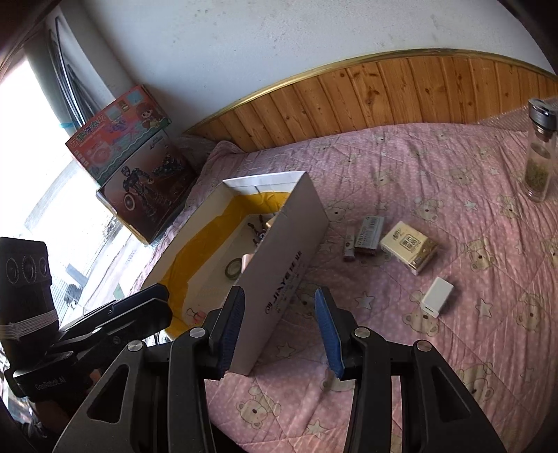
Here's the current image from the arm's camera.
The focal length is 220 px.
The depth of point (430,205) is thirty-one centimetres.
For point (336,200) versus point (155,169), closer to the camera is point (336,200).
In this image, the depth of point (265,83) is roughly fifty-nine centimetres.
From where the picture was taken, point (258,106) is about sixty-seven centimetres away.
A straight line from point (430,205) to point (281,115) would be fifty-seven centimetres long.
